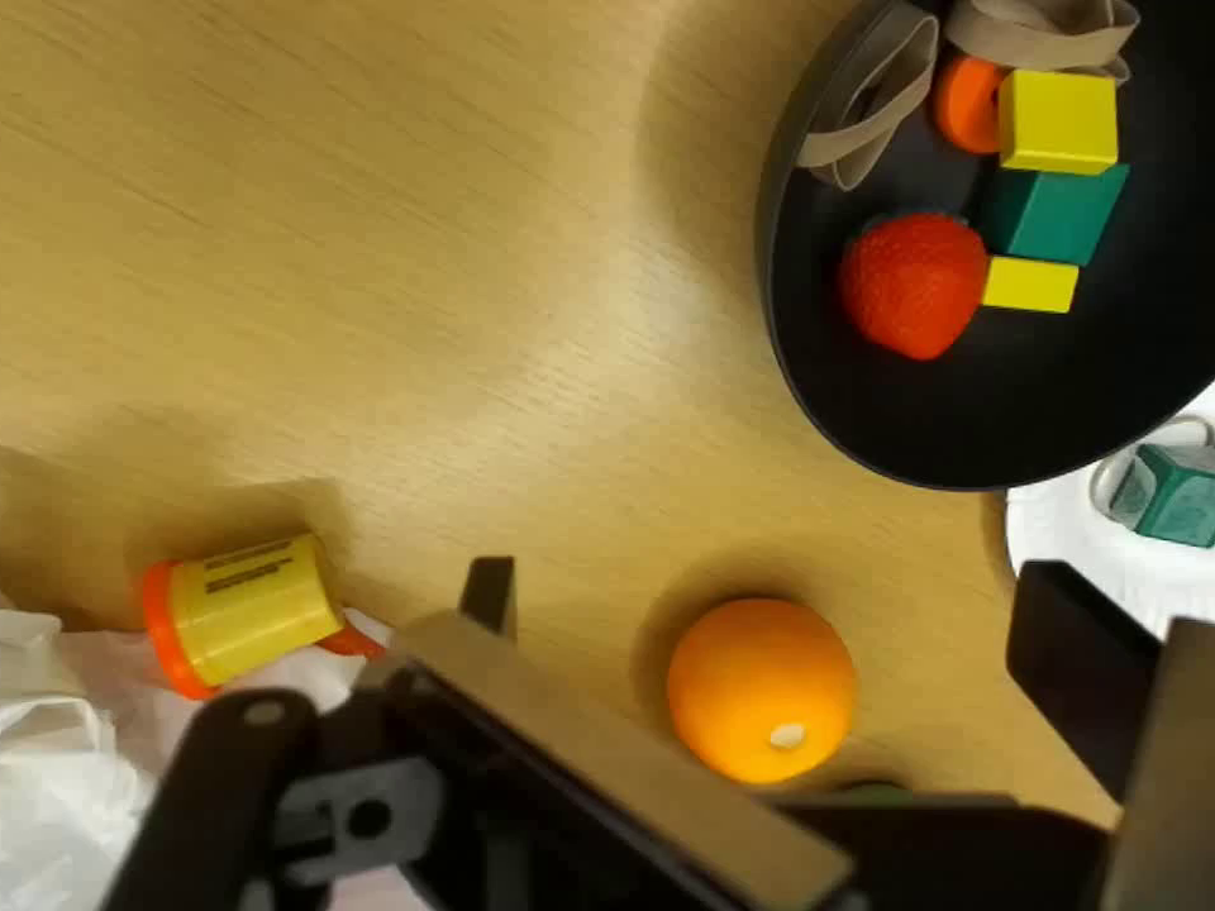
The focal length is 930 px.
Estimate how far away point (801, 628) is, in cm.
37.7
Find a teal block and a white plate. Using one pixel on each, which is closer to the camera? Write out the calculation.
Teal block: at (1047, 210), depth ≈ 30.7 cm
White plate: at (1171, 580), depth ≈ 42.0 cm
Compare the depths: 30.7 < 42.0
Closer to the camera: teal block
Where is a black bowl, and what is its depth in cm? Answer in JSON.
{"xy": [1052, 387], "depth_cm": 33.5}
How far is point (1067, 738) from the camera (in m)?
0.145
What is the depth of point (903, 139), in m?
0.309
